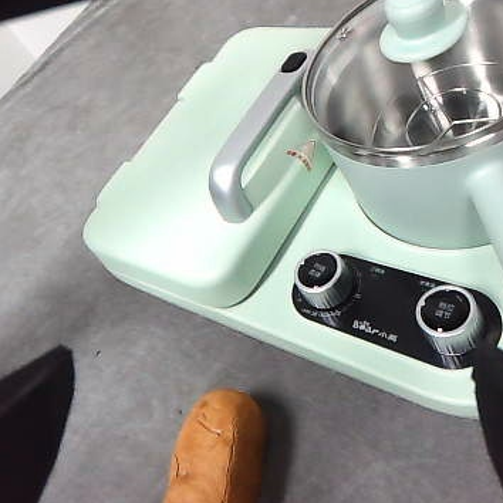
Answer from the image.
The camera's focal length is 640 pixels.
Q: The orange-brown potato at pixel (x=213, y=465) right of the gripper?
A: no
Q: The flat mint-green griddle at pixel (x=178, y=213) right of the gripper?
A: no
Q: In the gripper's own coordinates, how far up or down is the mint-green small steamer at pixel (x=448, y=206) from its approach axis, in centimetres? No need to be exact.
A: You'd move 5 cm down.
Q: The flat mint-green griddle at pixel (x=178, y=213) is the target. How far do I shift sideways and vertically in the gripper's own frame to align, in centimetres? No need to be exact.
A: It's 7 cm left and 10 cm down.
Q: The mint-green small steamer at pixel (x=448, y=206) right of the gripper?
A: yes
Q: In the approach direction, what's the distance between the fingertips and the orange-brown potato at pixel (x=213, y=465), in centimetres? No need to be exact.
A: Still 19 cm.
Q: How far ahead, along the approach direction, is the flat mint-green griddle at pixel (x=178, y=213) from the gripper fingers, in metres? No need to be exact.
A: It's 0.33 m.
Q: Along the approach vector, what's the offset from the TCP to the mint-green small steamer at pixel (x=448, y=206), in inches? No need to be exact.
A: The mint-green small steamer at pixel (x=448, y=206): 9 in.
